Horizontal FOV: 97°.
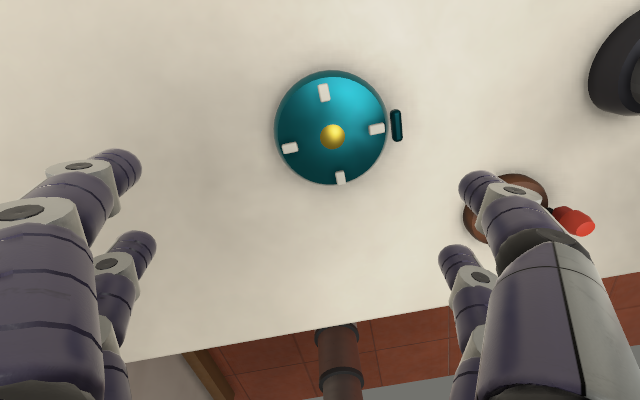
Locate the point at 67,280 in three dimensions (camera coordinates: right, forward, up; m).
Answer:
(-0.065, 0.074, -0.021)

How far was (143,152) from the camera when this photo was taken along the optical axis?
323 millimetres

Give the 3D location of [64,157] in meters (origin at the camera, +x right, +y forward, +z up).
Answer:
(-0.287, 0.322, 0.048)

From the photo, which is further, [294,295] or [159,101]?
[294,295]

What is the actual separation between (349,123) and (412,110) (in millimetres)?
78

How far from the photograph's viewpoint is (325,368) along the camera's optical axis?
0.94 m

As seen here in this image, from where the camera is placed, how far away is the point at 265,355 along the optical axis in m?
1.73

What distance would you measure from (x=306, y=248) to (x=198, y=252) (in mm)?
148

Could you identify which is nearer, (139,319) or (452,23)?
(452,23)

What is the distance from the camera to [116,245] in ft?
0.61

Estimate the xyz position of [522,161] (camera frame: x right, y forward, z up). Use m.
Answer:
(0.246, 0.347, 0.047)

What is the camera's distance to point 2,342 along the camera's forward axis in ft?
0.17

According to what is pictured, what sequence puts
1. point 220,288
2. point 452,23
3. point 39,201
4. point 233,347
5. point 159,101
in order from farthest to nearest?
point 233,347 > point 220,288 > point 159,101 > point 452,23 > point 39,201

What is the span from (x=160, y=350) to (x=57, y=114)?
1.281 ft

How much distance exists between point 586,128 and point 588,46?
9.1 centimetres

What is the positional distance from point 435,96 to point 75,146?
0.40 m

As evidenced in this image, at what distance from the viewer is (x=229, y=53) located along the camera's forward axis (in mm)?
280

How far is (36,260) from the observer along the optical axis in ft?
0.24

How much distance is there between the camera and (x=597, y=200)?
37.8 centimetres

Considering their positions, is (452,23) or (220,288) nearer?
(452,23)

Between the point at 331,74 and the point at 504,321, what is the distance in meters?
0.26

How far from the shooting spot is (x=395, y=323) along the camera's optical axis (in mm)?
1645

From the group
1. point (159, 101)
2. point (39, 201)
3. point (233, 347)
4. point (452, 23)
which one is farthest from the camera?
point (233, 347)
